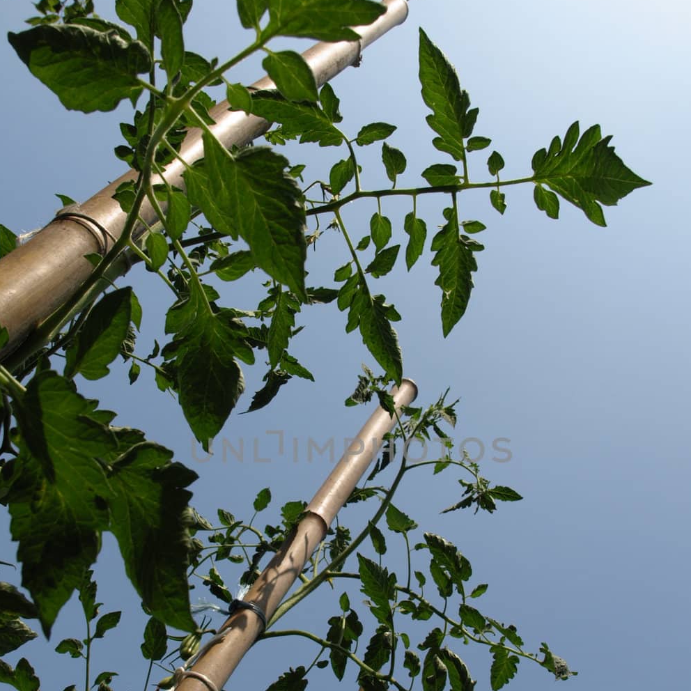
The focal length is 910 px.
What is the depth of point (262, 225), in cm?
30.3
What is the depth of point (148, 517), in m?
0.292
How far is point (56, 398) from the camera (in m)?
0.276
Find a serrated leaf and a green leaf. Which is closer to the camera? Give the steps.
Serrated leaf: at (207, 361), depth ≈ 38.8 cm
Green leaf: at (58, 491), depth ≈ 27.9 cm
Compare the depths: 27.9 < 38.8
Closer to the camera: green leaf
